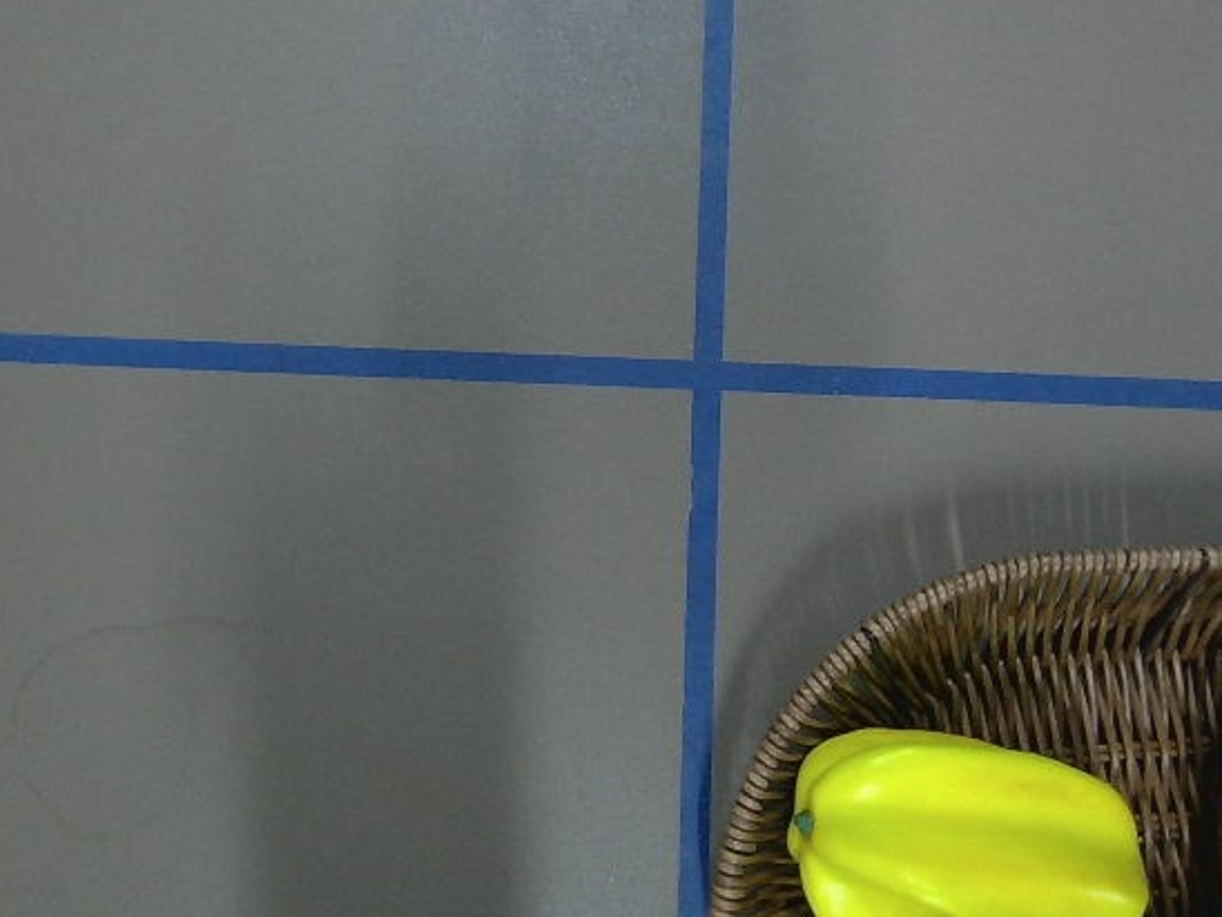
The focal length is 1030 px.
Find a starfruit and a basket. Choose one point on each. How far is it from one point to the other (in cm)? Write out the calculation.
Starfruit: at (915, 822), depth ≈ 29.3 cm
Basket: at (1100, 661), depth ≈ 33.5 cm
Offset in the image plane ≈ 8.1 cm
Depth offset = 33.5 - 29.3 = 4.2 cm
Distance = √(offset in the image plane² + depth offset²) = √(8.1² + 4.2²) = 9.1 cm
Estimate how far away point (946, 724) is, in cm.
33.7
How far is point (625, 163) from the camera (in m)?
0.364
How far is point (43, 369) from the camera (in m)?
0.358
